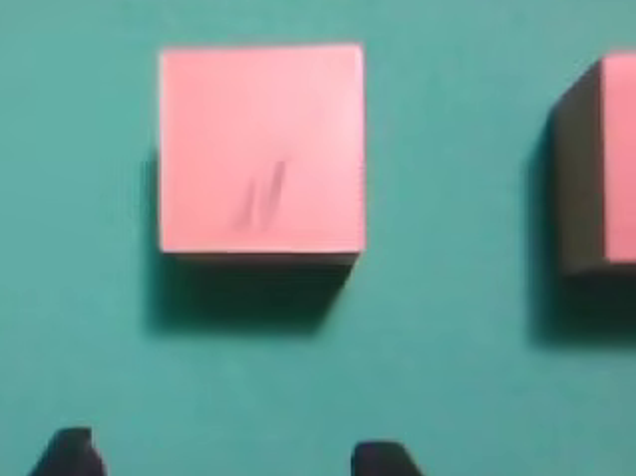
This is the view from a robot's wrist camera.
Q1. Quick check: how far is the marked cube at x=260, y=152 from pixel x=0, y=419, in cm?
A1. 8

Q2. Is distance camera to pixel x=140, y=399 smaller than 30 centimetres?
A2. Yes.

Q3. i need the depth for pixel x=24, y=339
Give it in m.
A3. 0.18

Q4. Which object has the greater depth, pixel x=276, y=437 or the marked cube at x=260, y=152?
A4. pixel x=276, y=437

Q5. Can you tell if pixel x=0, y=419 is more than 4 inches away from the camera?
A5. Yes.

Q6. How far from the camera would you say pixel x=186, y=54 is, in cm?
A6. 15

